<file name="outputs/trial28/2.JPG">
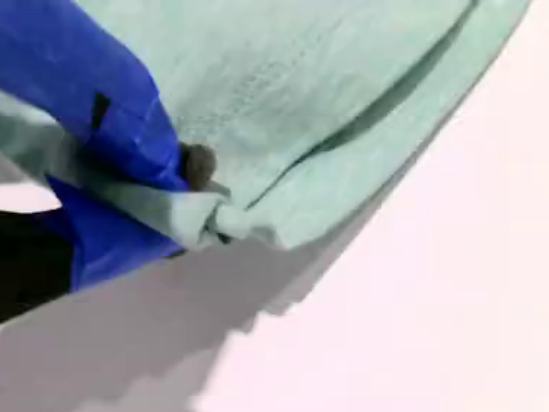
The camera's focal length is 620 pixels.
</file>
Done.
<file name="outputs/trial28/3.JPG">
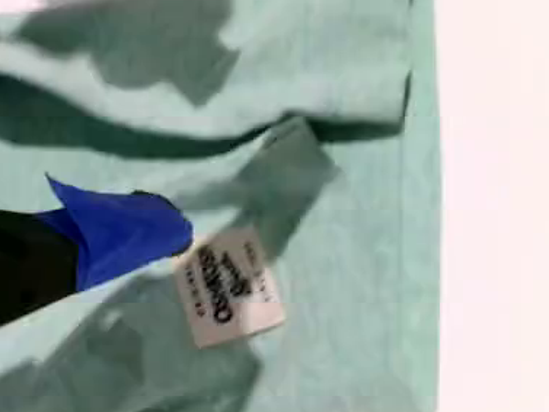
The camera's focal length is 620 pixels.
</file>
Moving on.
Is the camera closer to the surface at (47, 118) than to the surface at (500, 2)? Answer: No.
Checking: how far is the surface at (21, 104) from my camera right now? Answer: 180mm.
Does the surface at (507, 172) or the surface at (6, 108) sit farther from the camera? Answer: The surface at (6, 108).
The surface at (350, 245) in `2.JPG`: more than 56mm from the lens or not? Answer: Yes.
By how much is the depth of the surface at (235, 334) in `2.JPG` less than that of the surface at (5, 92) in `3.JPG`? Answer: 53mm.
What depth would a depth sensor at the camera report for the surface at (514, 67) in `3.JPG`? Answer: 145mm.
